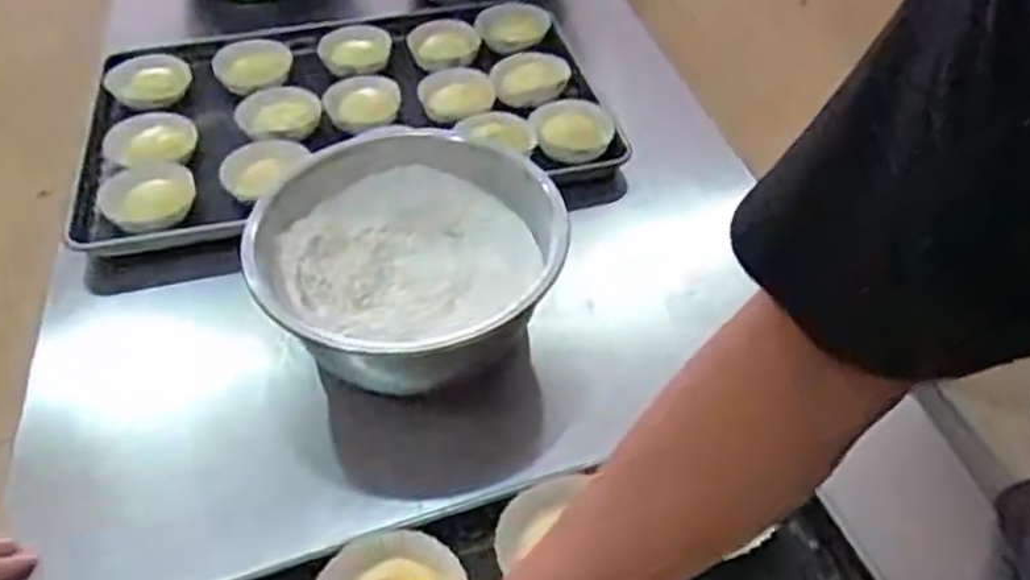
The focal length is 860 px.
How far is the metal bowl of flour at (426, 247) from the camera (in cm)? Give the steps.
Opposite edges: (239, 257), (567, 257)
Real size ≈ 29.4 cm
Apparent size = 567 - 239 = 328 px
Depth = focal length · real size / apparent size = 860 · 29.4 / 328 = 77.1 cm
